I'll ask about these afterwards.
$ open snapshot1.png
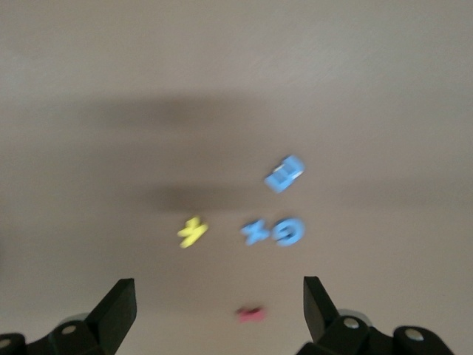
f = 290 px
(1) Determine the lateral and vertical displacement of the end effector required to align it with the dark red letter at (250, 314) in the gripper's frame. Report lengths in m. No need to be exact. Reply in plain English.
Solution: 0.03 meters to the right and 0.14 meters down, then it's aligned.
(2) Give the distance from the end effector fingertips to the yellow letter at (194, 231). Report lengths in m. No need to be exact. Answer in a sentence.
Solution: It's 0.17 meters.
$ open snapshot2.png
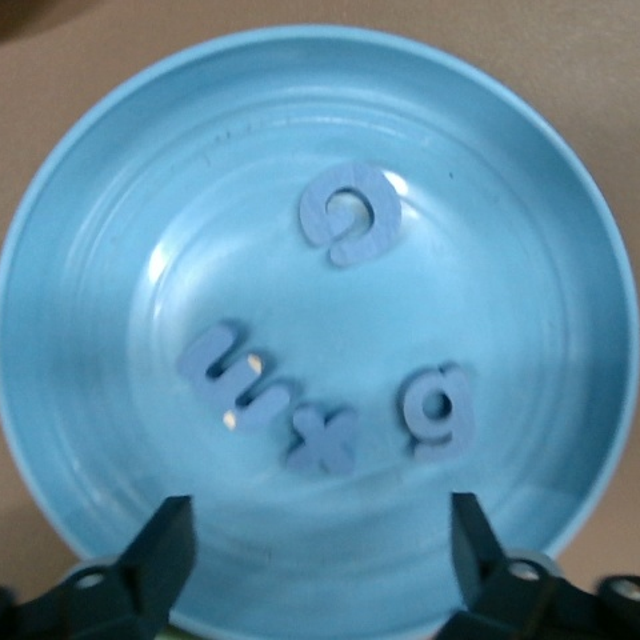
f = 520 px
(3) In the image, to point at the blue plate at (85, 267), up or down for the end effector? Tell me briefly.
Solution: Up in the wrist-cam view.
